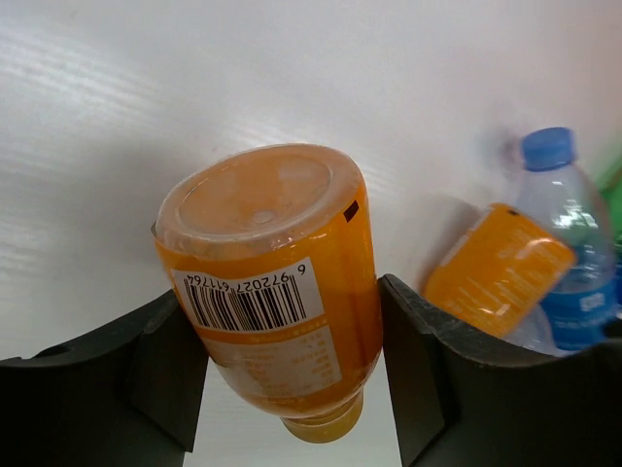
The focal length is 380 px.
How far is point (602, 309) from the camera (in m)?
0.284
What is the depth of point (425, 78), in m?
0.238
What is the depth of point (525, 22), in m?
0.266
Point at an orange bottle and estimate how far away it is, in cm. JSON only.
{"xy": [264, 235], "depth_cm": 8.8}
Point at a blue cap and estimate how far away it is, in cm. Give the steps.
Position in the image: (547, 148)
Edges: (545, 128), (551, 170)
Span in the image = √((551 - 545)² + (170 - 128)²) = 42 px
Real span ≈ 3.0 cm
Distance from the camera = focal length × real span / span in the image = 380 × 3.0 / 42 = 27.1 cm
